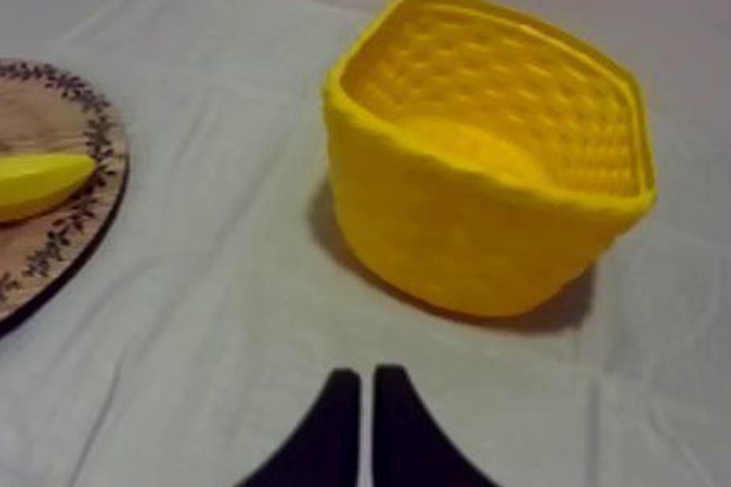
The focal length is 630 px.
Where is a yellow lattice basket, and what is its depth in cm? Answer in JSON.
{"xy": [511, 148], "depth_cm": 47.7}
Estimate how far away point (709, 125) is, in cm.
61.1
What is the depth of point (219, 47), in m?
0.501
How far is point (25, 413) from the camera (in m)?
0.254
